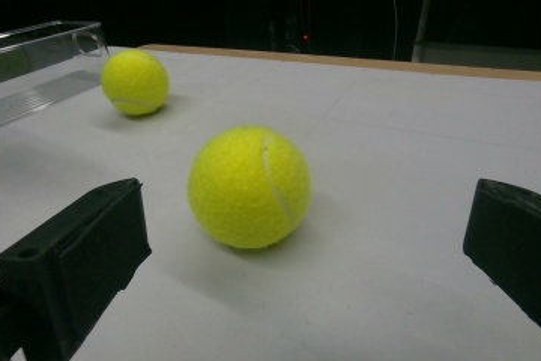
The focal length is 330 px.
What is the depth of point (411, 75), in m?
0.385
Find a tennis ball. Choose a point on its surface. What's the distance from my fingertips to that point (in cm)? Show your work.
Where the fingertips would meet: pixel (303, 205), depth ~ 11.2 cm
Tennis ball: pixel (250, 179), depth ~ 15.0 cm
Forward = object depth - fingertip depth = 15.0 - 11.2 = 3.8 cm
Right of the fingertips ~ -2.1 cm
Down from the fingertips ~ -0.9 cm
Total distance = sqrt(forward**2 + right**2 + down**2) = sqrt(3.8**2 + (-2.1)**2 + (-0.9)**2) = 4.4 cm
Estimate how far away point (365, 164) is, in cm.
25.0
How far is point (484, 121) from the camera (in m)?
0.290
